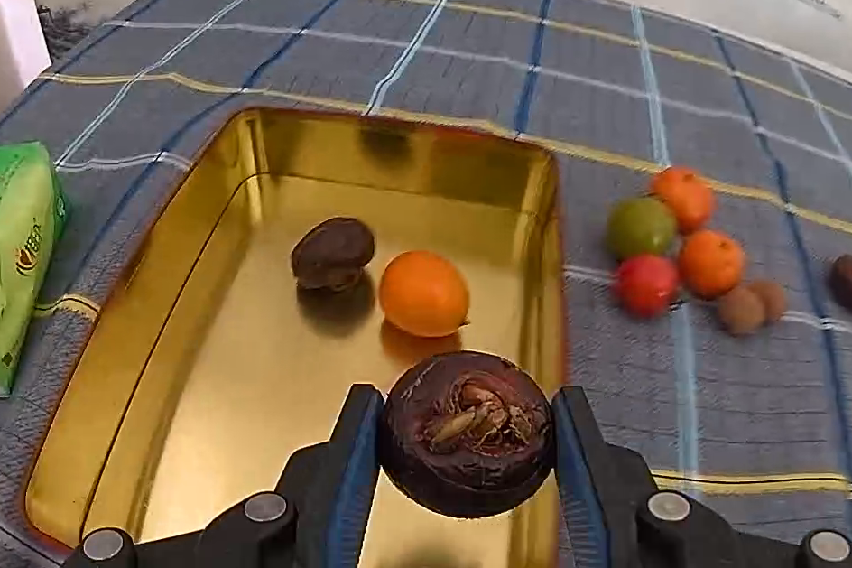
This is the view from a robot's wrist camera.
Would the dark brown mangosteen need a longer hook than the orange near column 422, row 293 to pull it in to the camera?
no
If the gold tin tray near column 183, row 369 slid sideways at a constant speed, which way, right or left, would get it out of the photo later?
right
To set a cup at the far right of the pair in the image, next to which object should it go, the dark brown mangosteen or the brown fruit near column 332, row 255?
the dark brown mangosteen
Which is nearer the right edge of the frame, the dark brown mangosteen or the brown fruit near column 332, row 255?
the dark brown mangosteen
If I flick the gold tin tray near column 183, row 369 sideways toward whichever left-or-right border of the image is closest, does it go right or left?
left
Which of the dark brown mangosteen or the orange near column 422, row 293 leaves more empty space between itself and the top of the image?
the dark brown mangosteen
